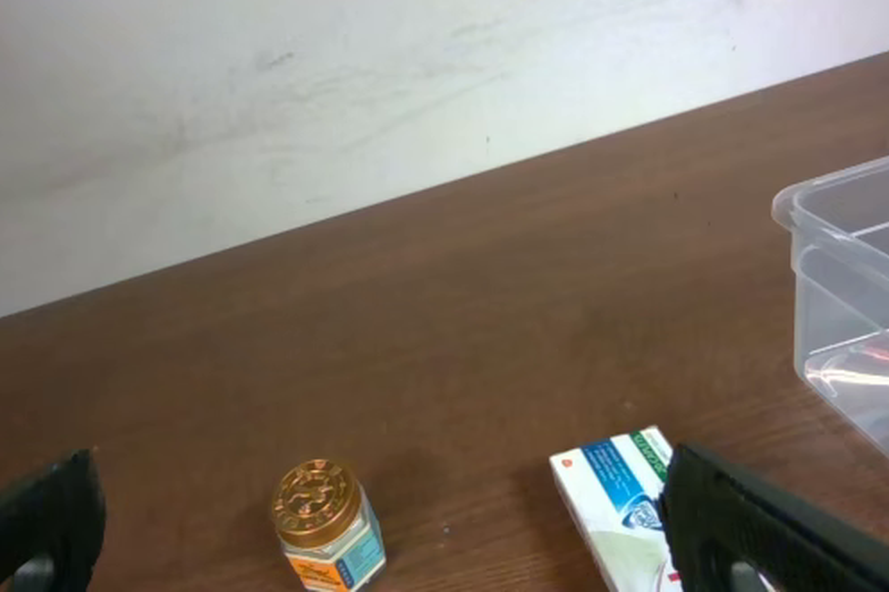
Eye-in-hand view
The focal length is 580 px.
Query: Operator question: how far should I jog the arm left/right and up/down to center on the box @ (x=618, y=487), in millimetres? A rough figure will do. Don't use digits.
Result: right: ninety-six millimetres, then down: one hundred thirteen millimetres
Query: tcp to the tub @ (x=870, y=253) along the approach axis, how far
Give it in millimetres. A rough figure will do. Don't use digits.
Result: one hundred thirty-eight millimetres
Query: left shift needed to align gripper with the tub @ (x=870, y=253)? Return a boolean.
Result: false
Query: Along the line the hand is pointing, how far ahead of the fingertips does the box @ (x=618, y=487) lie, in millimetres? A rough figure will do. Don't use digits.
Result: one hundred five millimetres
